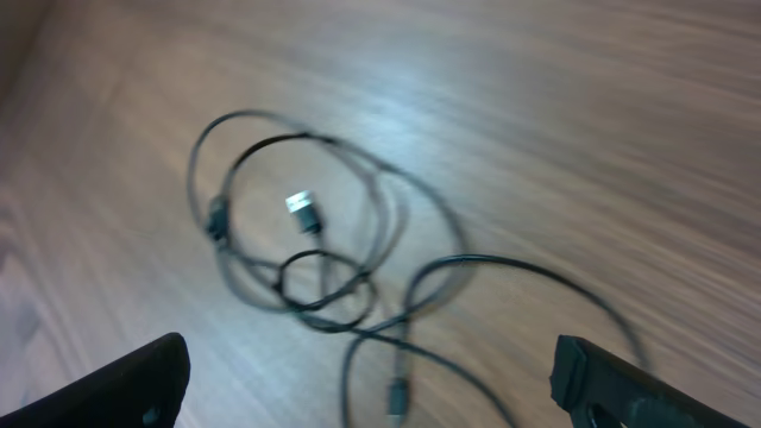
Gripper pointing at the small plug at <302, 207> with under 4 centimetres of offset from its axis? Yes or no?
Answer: no
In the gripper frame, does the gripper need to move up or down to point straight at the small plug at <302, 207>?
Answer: down
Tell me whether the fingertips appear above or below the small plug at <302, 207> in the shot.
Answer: below
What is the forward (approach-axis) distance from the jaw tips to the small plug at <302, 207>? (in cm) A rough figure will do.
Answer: 18 centimetres
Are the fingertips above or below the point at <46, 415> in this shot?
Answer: above
